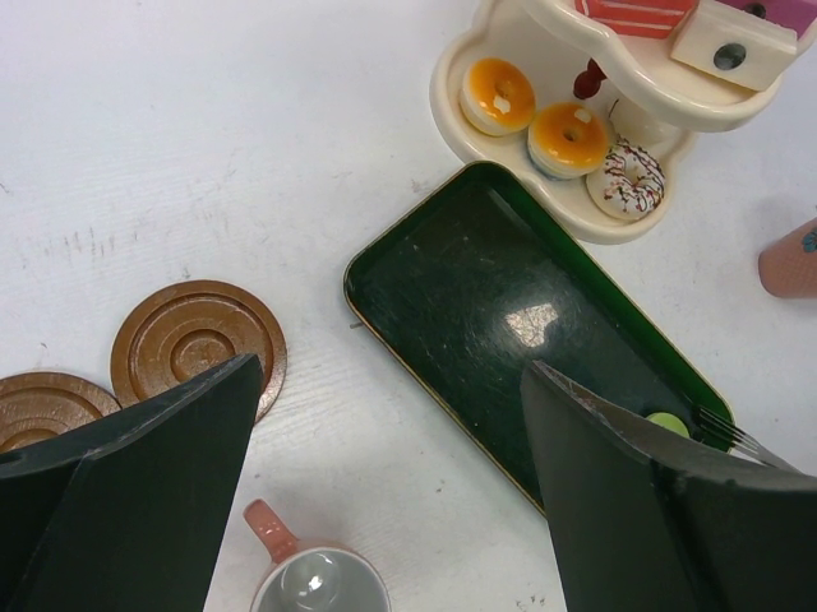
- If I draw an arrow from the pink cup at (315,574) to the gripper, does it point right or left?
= right
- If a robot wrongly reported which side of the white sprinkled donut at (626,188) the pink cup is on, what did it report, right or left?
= right
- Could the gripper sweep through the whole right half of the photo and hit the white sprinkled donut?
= yes
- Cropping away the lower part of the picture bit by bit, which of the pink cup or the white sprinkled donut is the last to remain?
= the white sprinkled donut
